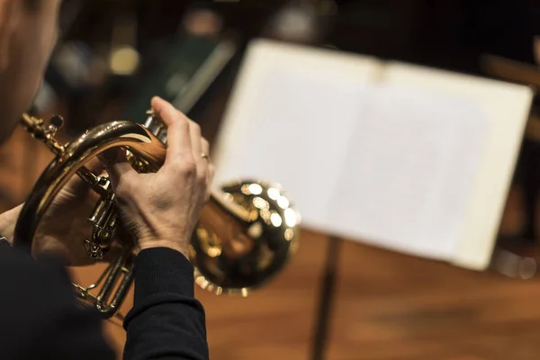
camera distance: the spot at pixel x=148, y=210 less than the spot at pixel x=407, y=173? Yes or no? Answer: Yes.
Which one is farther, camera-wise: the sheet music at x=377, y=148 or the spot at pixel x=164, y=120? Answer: sheet music at x=377, y=148
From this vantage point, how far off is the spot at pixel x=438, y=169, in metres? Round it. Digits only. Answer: 1.7
